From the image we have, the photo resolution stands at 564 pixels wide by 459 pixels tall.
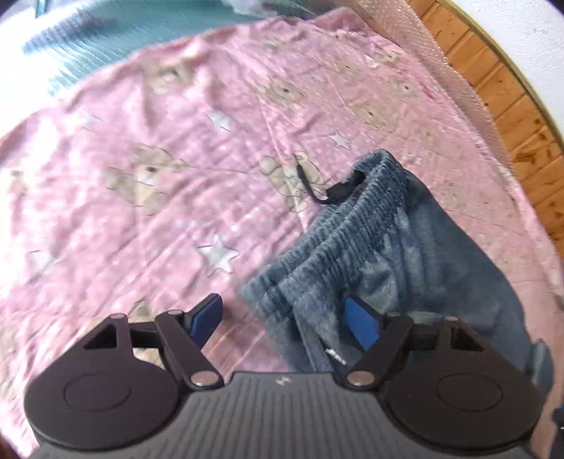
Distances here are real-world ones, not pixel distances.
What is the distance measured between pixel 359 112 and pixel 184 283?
0.302 meters

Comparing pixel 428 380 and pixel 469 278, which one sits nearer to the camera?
pixel 428 380

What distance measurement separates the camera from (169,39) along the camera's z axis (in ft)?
0.824

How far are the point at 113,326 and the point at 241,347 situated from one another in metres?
0.095

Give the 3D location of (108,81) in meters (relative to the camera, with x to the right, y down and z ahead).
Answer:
(-0.180, -0.160, 0.185)

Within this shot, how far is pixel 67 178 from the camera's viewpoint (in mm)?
145

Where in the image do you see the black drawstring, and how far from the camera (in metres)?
(303, 177), 0.227 metres

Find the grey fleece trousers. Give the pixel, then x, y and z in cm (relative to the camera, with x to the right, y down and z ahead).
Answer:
(405,254), at (10.1, 1.4, 19.9)

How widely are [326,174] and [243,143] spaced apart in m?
0.083

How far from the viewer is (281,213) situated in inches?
8.14

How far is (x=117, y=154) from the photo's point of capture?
169 mm

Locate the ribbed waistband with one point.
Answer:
(353, 226)

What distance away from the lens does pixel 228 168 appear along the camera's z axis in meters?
0.204

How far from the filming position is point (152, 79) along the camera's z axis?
207 millimetres

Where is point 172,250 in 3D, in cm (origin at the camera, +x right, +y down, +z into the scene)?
(-7.5, 0.9, 16.3)

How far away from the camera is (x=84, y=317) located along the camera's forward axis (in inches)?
4.83

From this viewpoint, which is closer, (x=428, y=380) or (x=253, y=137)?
(x=428, y=380)

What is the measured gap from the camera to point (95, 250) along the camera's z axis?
0.141 meters

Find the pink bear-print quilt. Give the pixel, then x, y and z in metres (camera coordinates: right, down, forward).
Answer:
(176, 159), at (-0.086, -0.062, 0.189)

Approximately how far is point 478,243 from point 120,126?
47.5 cm

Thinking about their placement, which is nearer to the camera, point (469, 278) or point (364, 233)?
point (364, 233)
